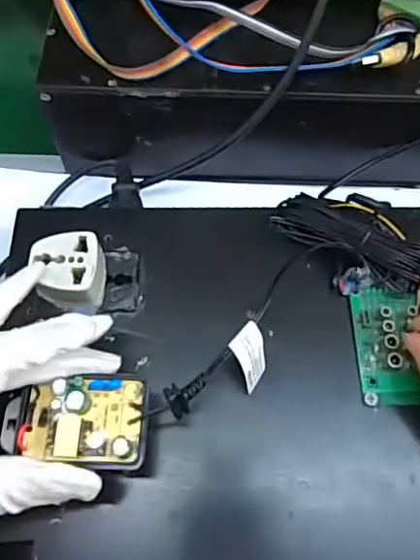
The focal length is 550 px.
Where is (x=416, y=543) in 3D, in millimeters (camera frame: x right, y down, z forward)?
(105, 132, 302)

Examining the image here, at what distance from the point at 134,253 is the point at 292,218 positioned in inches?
4.07

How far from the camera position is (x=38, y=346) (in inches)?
9.49

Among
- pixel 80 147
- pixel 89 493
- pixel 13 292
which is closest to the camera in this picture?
pixel 89 493

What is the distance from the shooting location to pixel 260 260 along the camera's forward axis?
0.347 metres

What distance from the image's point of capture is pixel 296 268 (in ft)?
1.146

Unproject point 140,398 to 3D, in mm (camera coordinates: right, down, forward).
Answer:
(-33, 54, 272)

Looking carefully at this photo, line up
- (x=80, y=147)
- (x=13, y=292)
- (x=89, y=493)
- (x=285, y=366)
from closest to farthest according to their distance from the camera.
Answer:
(x=89, y=493), (x=13, y=292), (x=285, y=366), (x=80, y=147)

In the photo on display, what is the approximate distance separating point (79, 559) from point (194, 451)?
0.246ft

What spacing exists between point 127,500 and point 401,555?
0.465 feet

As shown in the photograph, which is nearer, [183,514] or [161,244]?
[183,514]

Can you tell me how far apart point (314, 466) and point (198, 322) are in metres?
0.101

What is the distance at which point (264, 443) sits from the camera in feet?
1.053

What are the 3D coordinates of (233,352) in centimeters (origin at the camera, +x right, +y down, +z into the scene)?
(1.2, 3.5, 28.7)

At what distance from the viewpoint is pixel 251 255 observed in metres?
0.349

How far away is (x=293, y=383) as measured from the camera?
0.331 metres

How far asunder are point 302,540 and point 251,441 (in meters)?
0.052

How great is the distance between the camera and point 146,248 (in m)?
0.358

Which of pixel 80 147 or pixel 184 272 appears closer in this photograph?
pixel 184 272

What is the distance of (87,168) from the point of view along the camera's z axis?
0.414 meters

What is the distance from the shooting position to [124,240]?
360 mm

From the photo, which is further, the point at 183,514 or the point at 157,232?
the point at 157,232

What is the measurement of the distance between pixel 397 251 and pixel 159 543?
204mm
